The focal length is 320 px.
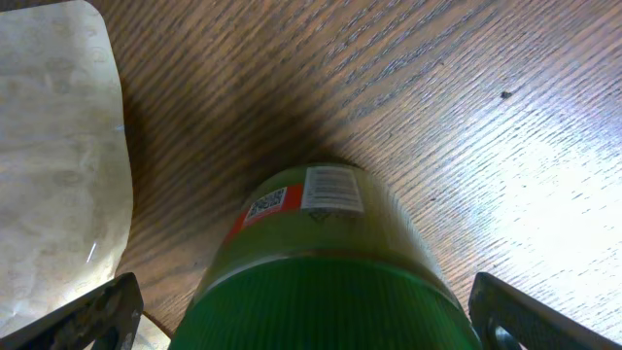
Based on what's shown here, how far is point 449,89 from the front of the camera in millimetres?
106

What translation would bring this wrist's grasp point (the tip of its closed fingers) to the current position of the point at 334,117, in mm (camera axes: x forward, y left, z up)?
(16, -10, 55)

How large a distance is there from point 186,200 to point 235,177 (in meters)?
0.023

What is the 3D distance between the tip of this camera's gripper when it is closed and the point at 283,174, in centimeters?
3.9

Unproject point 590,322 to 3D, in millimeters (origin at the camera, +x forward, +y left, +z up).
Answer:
(135, -122, -64)

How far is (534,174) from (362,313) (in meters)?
0.103

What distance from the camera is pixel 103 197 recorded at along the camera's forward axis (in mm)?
110

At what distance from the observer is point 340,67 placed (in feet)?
0.345

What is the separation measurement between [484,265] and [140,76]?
0.150 meters

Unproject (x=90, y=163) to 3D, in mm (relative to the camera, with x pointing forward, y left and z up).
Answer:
(106, 73, 3)

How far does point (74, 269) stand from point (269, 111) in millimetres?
90

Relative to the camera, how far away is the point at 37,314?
110 millimetres

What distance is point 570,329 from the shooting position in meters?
0.061

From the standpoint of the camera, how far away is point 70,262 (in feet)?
0.364

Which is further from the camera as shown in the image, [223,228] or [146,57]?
[223,228]

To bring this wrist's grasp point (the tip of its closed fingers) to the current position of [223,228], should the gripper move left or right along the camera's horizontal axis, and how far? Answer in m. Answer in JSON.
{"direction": "left", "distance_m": 0.034}

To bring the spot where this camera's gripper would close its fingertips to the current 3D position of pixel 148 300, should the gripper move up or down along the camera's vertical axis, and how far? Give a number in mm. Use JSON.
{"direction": "down", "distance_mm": 23}

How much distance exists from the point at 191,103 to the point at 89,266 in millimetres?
71

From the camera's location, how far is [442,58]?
10.3cm

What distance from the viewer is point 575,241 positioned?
0.123m

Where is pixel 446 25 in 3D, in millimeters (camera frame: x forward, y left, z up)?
(99, -44, 47)

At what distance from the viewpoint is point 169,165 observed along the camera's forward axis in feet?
0.393

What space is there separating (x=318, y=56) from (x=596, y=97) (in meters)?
0.094
